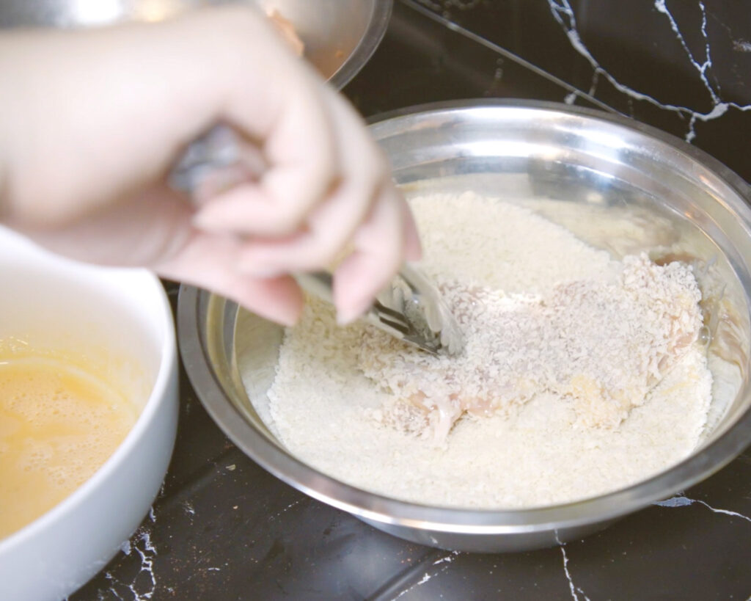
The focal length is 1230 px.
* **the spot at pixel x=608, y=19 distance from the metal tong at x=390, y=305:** 25 cm
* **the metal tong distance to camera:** 55 cm
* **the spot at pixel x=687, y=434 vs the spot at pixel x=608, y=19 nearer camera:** the spot at pixel x=687, y=434
